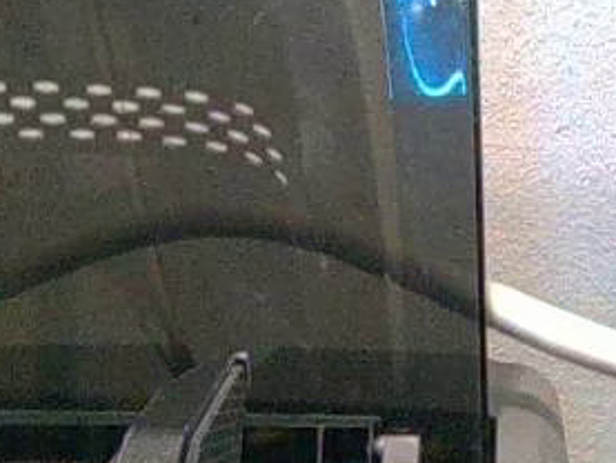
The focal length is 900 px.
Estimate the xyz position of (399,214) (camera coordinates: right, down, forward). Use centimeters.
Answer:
(3.6, -0.6, 34.8)

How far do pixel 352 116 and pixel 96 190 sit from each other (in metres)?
0.116

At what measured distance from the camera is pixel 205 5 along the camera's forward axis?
1.154 ft

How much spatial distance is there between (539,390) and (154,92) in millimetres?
208

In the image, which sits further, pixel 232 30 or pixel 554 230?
pixel 554 230

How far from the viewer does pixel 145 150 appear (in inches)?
14.75

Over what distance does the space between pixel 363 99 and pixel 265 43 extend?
4.3cm

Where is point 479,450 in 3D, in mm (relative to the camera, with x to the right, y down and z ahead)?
(67, 85, 344)

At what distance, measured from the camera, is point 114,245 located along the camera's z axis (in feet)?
1.277

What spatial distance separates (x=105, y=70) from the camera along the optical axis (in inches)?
14.54

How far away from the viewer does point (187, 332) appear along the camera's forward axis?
0.389m

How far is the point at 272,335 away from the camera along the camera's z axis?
1.235 ft

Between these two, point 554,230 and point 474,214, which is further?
point 554,230

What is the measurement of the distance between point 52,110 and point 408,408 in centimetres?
19.1

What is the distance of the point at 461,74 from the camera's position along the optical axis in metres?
0.330

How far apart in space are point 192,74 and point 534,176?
227 mm

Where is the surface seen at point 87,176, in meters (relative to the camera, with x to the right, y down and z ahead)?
(-0.092, -0.023, 0.384)

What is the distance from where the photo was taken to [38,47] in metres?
0.373

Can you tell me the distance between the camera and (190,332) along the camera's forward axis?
388 millimetres

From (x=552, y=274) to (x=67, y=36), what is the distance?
296 millimetres
